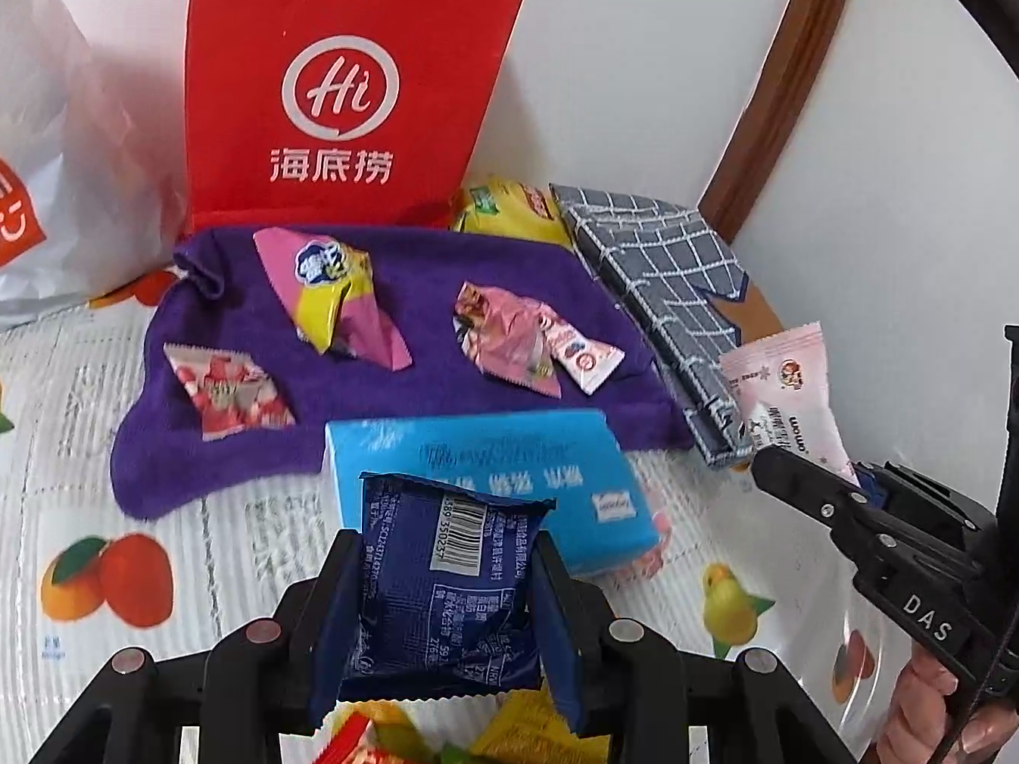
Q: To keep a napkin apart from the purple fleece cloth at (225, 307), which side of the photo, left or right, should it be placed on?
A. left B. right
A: B. right
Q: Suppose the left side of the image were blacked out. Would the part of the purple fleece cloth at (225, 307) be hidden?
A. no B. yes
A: B. yes
